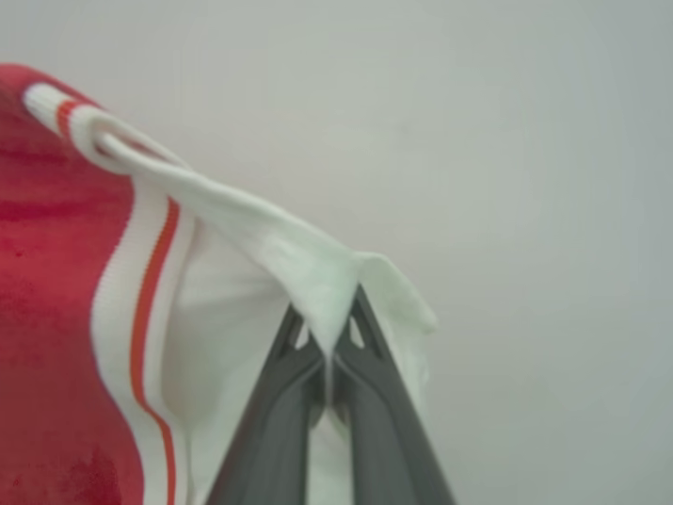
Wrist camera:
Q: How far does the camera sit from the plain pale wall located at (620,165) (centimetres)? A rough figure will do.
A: 22 centimetres
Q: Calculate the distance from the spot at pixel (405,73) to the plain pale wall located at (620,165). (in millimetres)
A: 115 millimetres
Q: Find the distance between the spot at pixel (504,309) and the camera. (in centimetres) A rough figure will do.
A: 22 centimetres
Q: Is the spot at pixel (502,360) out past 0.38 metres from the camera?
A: no
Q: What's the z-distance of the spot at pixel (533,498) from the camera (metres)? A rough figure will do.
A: 0.22 metres
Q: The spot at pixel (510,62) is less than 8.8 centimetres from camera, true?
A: no
